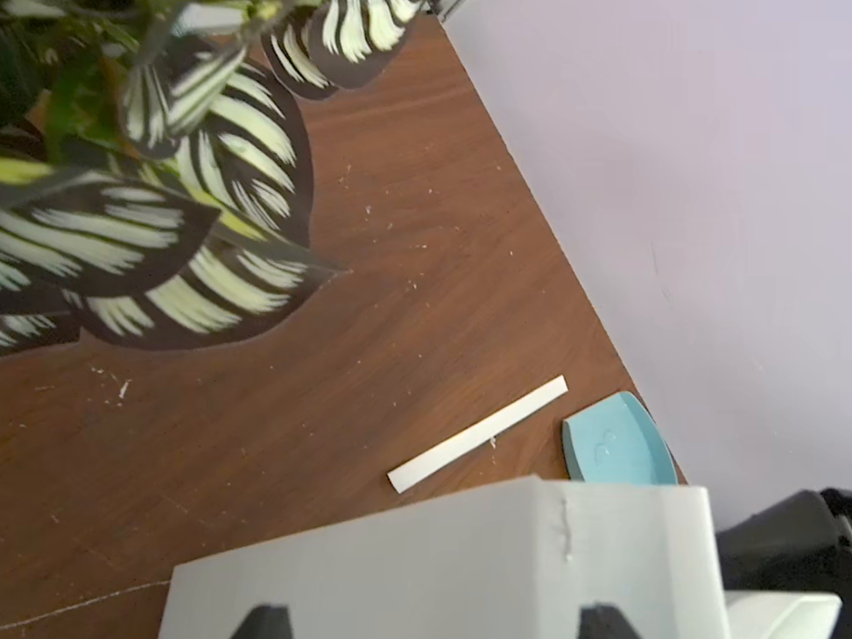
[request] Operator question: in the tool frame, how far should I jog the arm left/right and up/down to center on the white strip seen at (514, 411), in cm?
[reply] right: 6.7 cm and down: 23.2 cm
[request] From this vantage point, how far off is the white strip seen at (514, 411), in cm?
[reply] approximately 50.7 cm
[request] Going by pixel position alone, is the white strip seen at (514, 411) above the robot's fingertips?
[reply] yes
